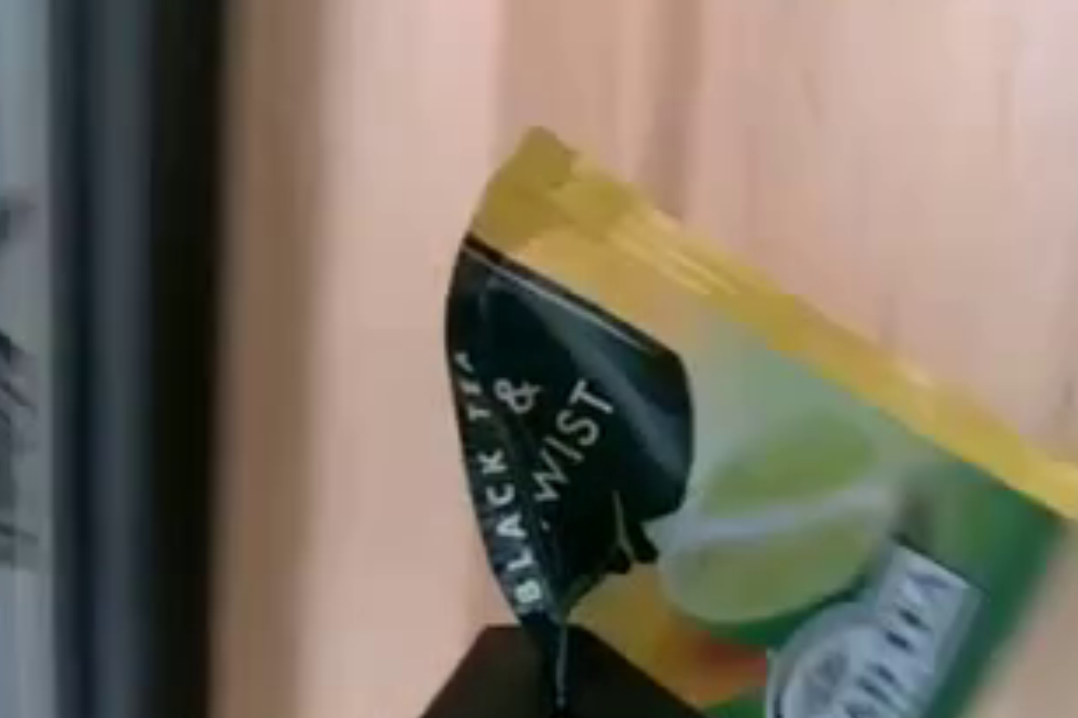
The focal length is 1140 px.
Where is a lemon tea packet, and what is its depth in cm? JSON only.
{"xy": [761, 509], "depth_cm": 10.7}
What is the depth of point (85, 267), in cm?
15.6
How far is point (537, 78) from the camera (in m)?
0.139
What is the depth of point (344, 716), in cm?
16.9
